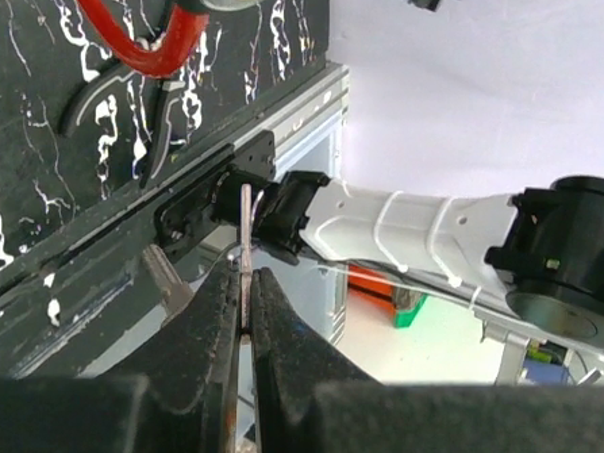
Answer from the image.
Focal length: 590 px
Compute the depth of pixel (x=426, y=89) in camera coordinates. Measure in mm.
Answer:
768 millimeters
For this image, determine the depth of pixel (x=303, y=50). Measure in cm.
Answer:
71.4 centimeters
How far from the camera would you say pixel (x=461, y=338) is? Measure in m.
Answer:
2.923 meters
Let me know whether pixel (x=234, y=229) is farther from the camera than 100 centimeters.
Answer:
no
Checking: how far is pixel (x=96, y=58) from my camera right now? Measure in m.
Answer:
0.439 meters
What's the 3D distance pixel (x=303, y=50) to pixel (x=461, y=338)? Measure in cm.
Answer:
245.7 centimeters
